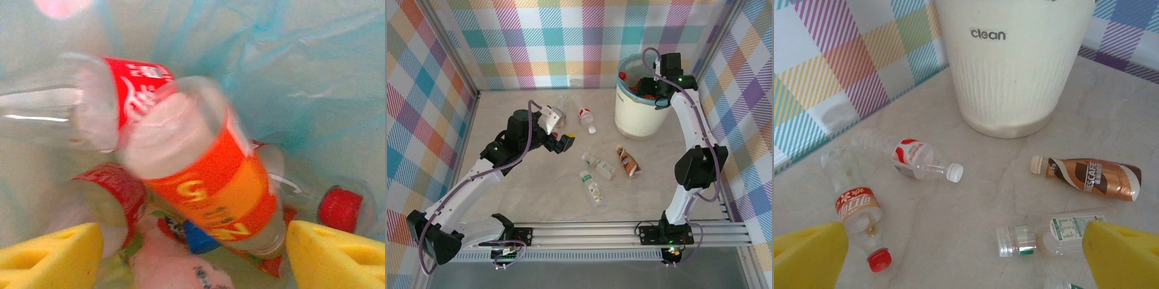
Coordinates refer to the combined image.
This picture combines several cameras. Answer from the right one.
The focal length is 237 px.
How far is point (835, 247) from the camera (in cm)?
8.5
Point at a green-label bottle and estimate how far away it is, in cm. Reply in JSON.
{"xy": [1044, 235], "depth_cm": 33.3}
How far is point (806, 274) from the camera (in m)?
0.071
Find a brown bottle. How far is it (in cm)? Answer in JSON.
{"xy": [1093, 177], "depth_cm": 36.8}
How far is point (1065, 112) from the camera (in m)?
0.528
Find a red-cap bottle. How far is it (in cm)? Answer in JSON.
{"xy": [858, 211], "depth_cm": 35.6}
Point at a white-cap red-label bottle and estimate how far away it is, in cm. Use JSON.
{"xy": [921, 162], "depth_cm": 41.1}
